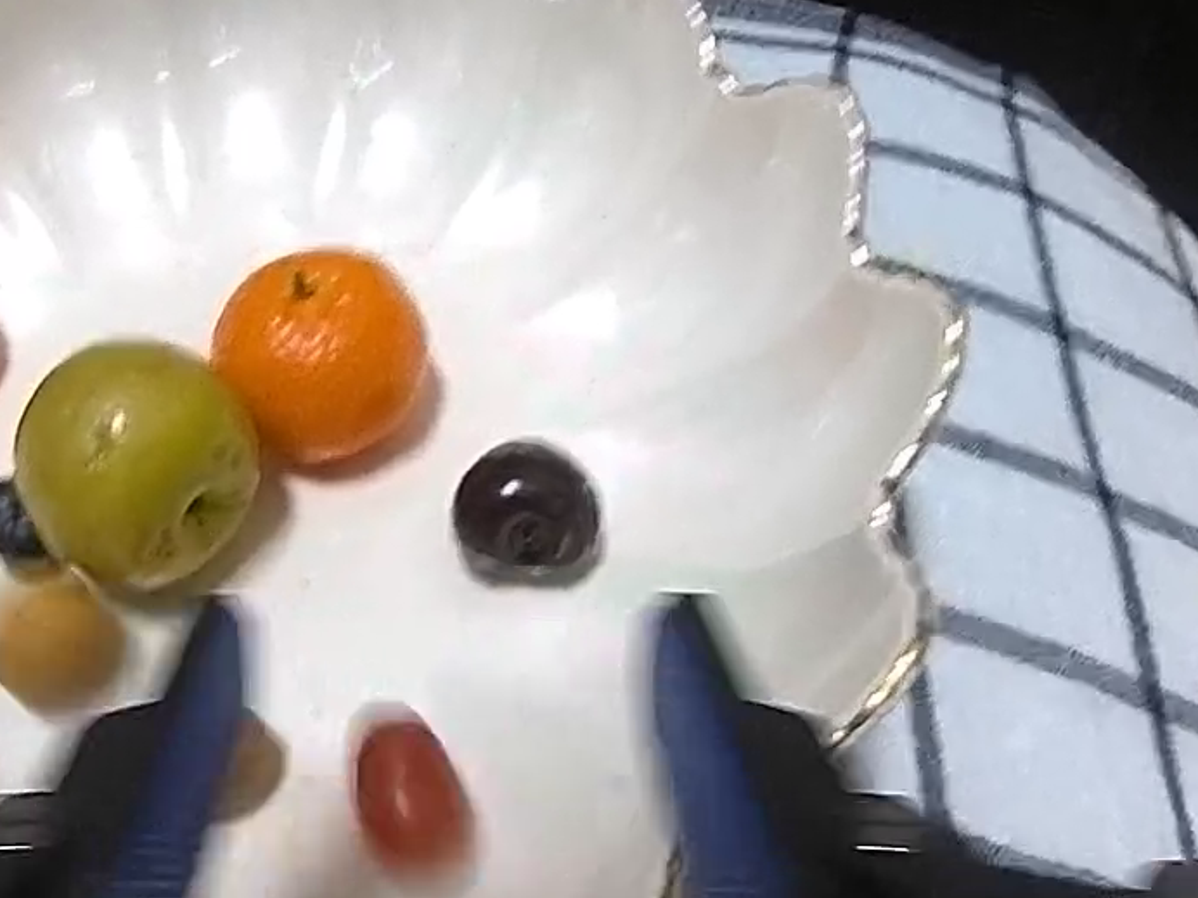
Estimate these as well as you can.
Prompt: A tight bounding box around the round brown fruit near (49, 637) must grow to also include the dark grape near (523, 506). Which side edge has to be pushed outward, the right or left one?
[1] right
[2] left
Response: 1

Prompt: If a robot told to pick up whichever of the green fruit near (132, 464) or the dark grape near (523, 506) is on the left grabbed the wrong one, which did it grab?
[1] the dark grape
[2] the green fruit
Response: 1

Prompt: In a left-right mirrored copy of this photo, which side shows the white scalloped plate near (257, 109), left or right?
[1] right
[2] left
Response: 1

